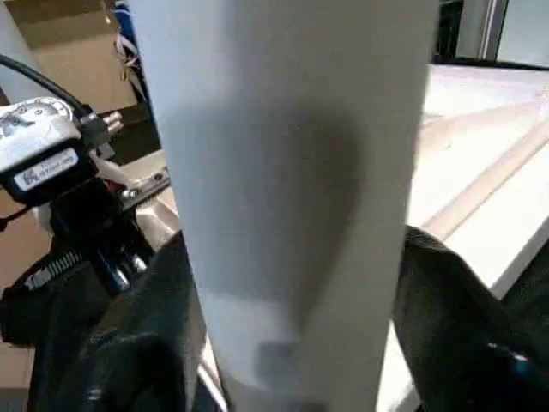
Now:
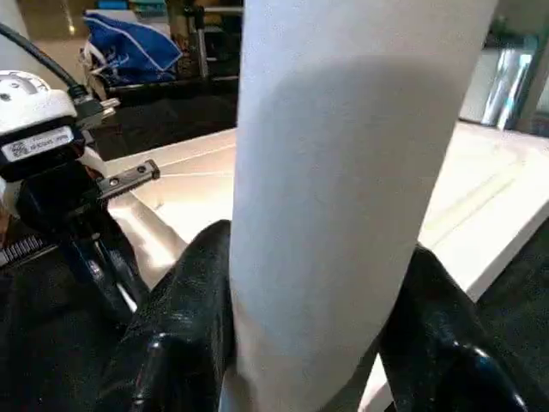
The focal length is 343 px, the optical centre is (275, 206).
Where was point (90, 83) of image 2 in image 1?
[127, 76]
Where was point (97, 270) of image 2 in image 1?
[130, 276]
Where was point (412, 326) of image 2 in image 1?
on the gripper
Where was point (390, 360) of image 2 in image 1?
on the gripper
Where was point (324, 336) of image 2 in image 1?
out of view
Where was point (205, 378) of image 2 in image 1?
on the gripper
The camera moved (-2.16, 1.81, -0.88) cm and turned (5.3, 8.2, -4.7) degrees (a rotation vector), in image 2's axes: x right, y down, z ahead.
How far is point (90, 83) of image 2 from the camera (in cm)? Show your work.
Match in image 1: (127, 76)
Lens distortion: small
Without the rotation = (127, 76) rotated by (-5.3, -8.2, 4.7) degrees = (81, 89)
Disparity in x = 81 - 90 = -9 px, too small to triangulate
Depth ≈ 98.5 cm
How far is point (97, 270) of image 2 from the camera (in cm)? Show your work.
Match in image 1: (130, 276)
Lens distortion: small
Without the rotation = (130, 276) rotated by (-5.3, -8.2, 4.7) degrees = (56, 301)
Disparity in x = 56 - 97 = -41 px
Pixels from centre = 56 - 275 = -219 px
Depth = (focal length × move right - pixels from centre × move ahead) / disparity = (343 × (-2.16) - (-219) × (-0.88)) / (-41) = (-740.88 - 192.72) / (-41) = -933.6 / (-41) = 22.8 cm
